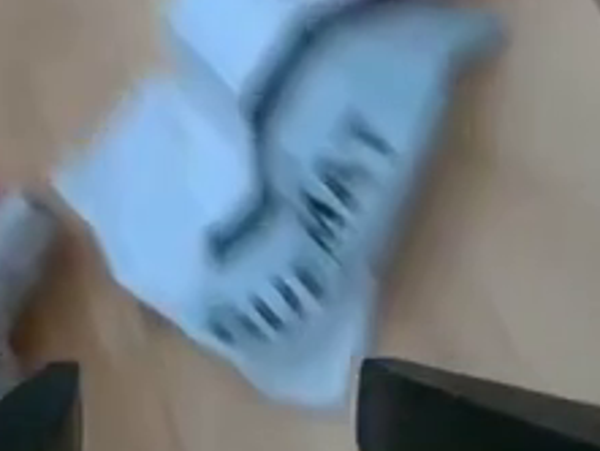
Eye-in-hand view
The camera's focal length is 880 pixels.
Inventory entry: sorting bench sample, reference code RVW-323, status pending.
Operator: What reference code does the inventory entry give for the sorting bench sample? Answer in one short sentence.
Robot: The reference code is RVW-323.
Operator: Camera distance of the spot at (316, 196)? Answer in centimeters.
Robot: 18.3 cm.
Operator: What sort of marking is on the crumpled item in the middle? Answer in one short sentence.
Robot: It has dark lettering and a thick dark line, too blurry to read with confidence.
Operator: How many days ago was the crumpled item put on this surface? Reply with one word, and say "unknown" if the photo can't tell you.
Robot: Unknown
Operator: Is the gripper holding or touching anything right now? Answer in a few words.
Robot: Nothing that can be seen.
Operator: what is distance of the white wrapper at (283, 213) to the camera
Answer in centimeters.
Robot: 19.9 cm.
